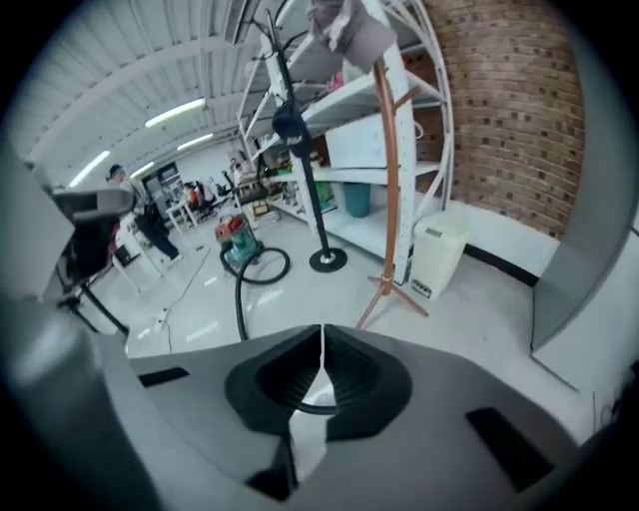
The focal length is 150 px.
(1) Depth reading at the point at column 264, row 208?
a: 2693 millimeters b: 5166 millimeters
Solution: a
(2) What is the distance between the camera and the point at column 447, row 202?
a: 1664 millimeters b: 877 millimeters
Solution: b
(3) Is the point at column 418, row 274 farther from the camera than the point at column 256, row 215, or is it the other way around?
a: the point at column 256, row 215 b: the point at column 418, row 274
Solution: a
(4) Give the depth of the point at column 362, row 253 relative to the camera.
a: 1179 millimeters b: 3858 millimeters c: 6979 millimeters d: 2133 millimeters
Solution: a
